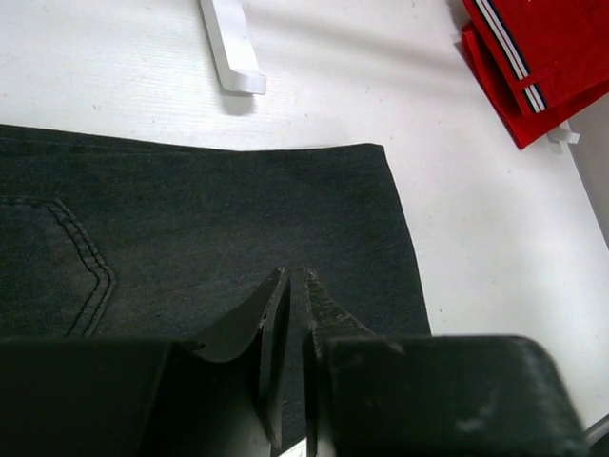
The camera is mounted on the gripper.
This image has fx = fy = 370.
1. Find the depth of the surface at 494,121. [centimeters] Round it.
50 cm
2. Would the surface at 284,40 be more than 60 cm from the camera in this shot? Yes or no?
no
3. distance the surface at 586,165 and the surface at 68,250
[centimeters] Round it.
72 cm
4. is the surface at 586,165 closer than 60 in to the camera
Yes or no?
yes
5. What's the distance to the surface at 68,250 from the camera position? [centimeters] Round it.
20 cm
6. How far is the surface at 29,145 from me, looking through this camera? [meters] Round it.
0.22 m
